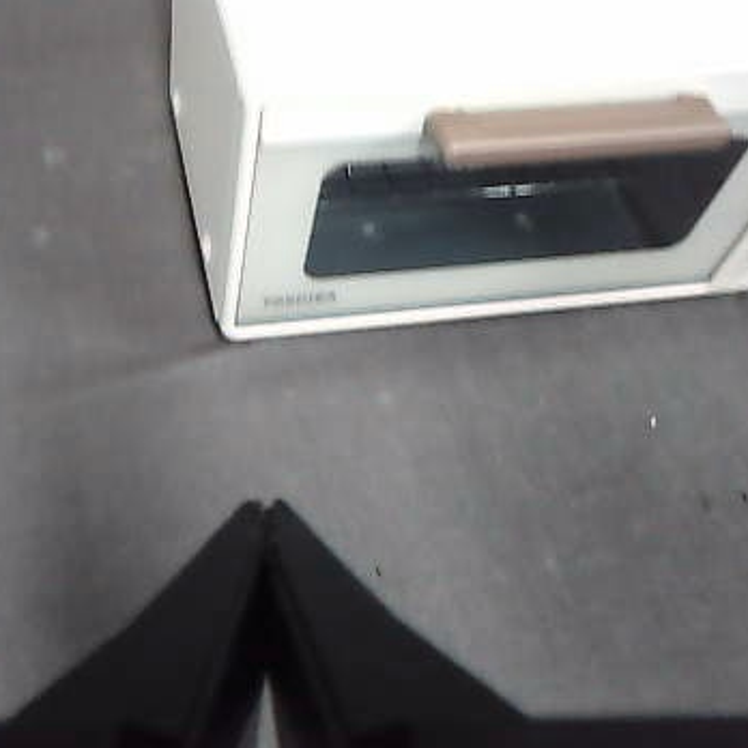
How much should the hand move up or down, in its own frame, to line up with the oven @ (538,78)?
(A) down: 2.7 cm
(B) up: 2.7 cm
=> B
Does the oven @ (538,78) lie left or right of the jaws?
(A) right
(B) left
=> A
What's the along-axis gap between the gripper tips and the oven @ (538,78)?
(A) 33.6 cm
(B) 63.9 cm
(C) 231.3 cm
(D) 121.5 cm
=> A
